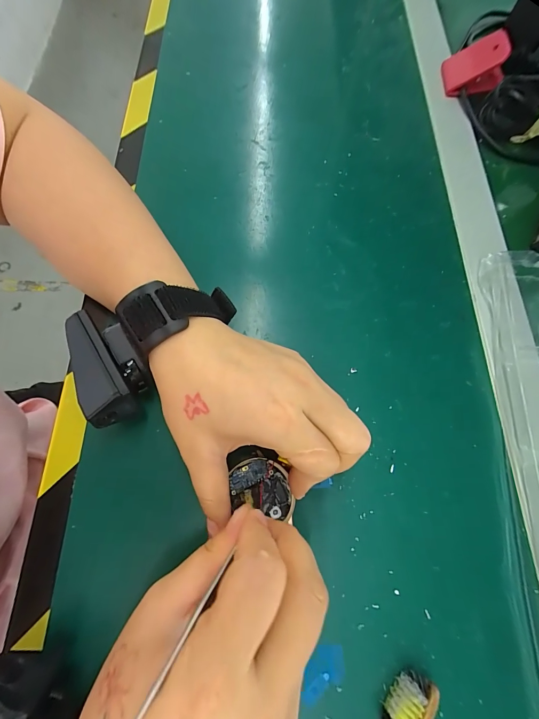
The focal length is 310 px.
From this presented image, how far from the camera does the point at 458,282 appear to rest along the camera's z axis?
0.254 meters

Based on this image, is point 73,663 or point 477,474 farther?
point 477,474

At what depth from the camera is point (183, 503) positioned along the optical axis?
21.4 cm

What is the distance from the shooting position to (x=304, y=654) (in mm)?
120

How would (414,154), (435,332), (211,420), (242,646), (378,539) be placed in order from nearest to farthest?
(242,646) → (211,420) → (378,539) → (435,332) → (414,154)

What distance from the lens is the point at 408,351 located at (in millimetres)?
233

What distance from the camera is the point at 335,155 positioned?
0.292 m

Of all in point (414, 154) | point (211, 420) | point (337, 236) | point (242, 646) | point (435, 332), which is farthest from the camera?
point (414, 154)

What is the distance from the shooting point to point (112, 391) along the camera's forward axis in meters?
0.173

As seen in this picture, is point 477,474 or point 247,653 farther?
point 477,474

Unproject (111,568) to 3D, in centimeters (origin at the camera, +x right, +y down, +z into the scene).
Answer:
(-9.8, 12.9, 19.3)

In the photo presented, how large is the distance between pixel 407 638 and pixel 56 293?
126.3 centimetres

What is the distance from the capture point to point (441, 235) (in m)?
0.269

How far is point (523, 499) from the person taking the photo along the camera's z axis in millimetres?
201

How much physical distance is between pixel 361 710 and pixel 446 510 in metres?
0.114

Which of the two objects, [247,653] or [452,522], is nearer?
[247,653]

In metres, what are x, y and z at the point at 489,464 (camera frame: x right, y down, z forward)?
(0.146, 0.070, 0.207)

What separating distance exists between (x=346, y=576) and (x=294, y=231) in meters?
0.250

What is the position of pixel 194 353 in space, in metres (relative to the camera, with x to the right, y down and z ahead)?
(-0.039, -0.003, 0.164)

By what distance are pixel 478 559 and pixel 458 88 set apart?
16.75 inches

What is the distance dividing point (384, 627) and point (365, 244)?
0.263 m

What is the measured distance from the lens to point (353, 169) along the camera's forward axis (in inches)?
11.33

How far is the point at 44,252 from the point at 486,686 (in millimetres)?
376
